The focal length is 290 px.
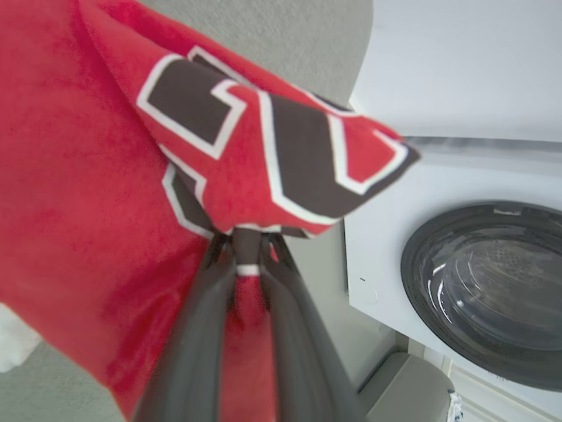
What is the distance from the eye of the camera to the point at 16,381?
0.452 feet

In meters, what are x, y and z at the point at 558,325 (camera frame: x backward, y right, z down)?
(-0.633, 0.565, 0.234)

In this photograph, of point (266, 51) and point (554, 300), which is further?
point (554, 300)

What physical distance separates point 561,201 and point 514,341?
36.7 cm

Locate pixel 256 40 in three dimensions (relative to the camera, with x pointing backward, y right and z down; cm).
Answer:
(-19.0, -1.6, -11.5)

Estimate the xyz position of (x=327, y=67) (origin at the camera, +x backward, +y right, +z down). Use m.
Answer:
(-0.258, 0.040, -0.126)

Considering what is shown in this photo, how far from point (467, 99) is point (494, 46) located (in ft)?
0.412

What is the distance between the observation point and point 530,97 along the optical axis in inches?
22.30

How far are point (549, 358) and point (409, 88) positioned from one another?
65.6 cm

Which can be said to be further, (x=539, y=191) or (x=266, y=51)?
(x=539, y=191)

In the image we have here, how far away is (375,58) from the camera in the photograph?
63.8cm

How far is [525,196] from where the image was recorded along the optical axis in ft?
1.800

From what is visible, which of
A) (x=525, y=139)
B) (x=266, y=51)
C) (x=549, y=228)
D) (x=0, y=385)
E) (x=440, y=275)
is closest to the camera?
(x=0, y=385)

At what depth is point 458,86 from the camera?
62.1 cm

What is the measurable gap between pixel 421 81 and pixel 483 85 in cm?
11.1

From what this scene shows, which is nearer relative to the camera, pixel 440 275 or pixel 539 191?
pixel 539 191

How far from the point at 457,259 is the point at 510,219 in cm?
16.2

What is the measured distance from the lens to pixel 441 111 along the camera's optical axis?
0.678 metres

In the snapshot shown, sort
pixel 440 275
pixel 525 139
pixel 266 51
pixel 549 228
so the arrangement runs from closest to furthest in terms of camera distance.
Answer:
1. pixel 266 51
2. pixel 549 228
3. pixel 525 139
4. pixel 440 275

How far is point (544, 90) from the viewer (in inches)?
21.44

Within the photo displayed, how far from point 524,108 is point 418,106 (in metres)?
0.190

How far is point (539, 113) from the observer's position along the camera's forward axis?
57.9cm

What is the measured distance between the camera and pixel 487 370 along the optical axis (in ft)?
2.401
